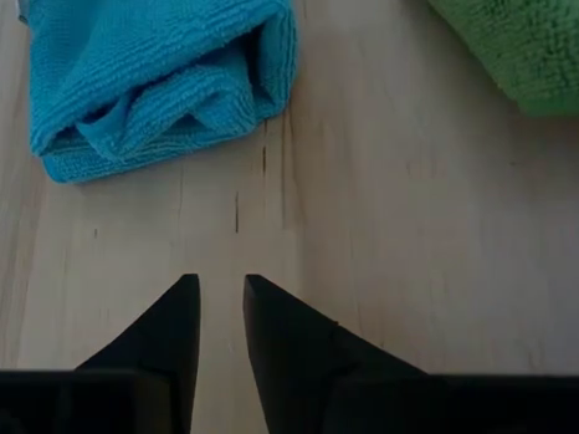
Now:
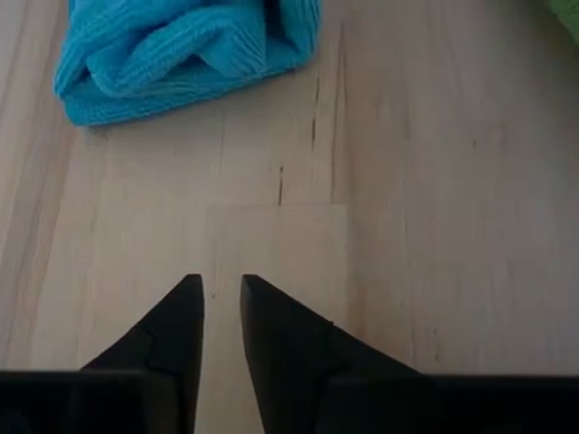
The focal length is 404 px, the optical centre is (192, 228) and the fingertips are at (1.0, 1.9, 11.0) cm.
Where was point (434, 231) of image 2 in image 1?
[375, 247]
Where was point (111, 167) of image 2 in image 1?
[86, 215]
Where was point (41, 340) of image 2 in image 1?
[26, 358]
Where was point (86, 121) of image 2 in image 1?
[67, 177]
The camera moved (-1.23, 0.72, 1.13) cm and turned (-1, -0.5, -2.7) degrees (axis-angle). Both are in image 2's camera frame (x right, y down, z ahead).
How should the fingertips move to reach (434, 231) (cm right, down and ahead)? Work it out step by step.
In image 1: (375, 247)
Lens distortion: small
Corrected for the turn = (375, 247) rotated by (1, 0.5, 2.7) degrees = (378, 249)
Parallax in x = 378 − 434 = -56 px
Pixels from centre = 378 − 192 = 186 px
Depth = (focal length × move right − pixels from centre × move ahead) ÷ parallax = (404 × (-1.23) − 186 × 1.13) ÷ (-56) = (-496.92 − 210.18) ÷ (-56) = -707.1 ÷ (-56) = 12.6 cm
Right of the camera = (x − centre x) × depth ÷ focal length = (434 − 192) × 12.6 ÷ 404 = 7.5 cm
Down from the camera = (y − centre y) × depth ÷ focal length = (231 − 228) × 12.6 ÷ 404 = 0.1 cm
From the fingertips = (right, down, depth) − fingertips = (7.5, 0.1, 12.6) − (1.0, 1.9, 11.0) = (6.5, -1.8, 1.6) cm
Between the fingers? no
